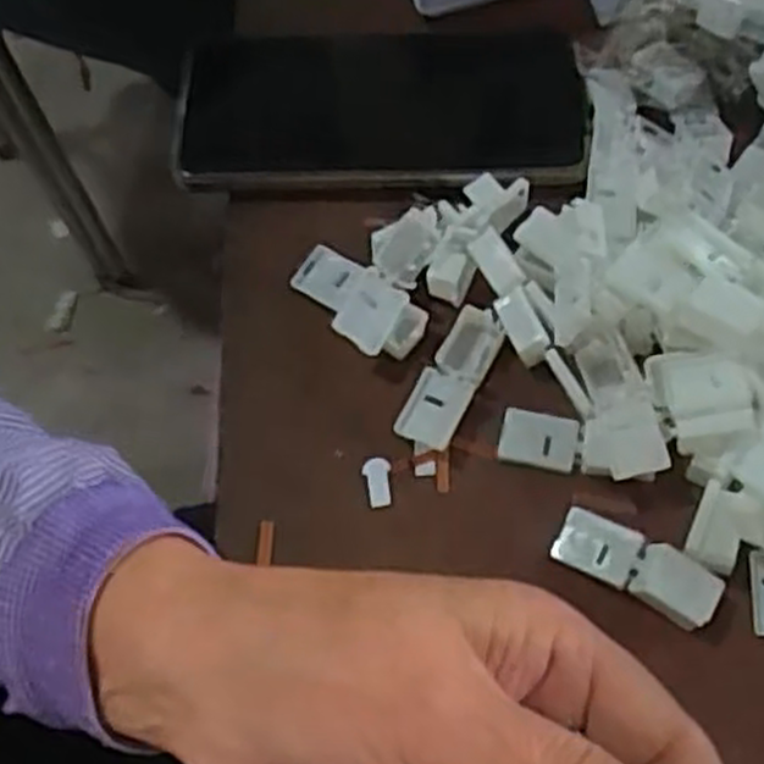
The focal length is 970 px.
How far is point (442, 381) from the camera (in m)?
0.350
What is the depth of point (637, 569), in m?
0.315
